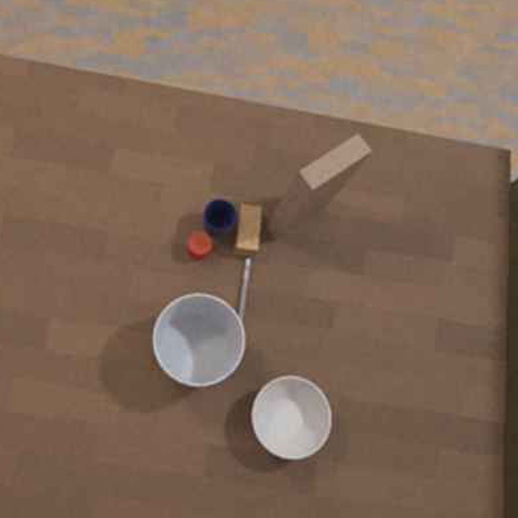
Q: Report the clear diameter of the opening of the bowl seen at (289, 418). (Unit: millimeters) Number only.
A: 107
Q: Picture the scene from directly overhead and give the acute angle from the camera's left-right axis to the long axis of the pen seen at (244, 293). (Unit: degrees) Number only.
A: 83
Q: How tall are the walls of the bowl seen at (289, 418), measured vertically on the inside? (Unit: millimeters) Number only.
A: 45
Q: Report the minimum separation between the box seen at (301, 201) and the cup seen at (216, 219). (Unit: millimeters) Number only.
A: 54
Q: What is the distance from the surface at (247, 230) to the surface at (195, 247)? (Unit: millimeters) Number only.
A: 83
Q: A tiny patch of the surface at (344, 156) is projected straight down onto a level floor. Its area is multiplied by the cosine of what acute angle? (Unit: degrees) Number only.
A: 0
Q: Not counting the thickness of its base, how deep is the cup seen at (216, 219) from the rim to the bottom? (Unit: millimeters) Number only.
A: 51
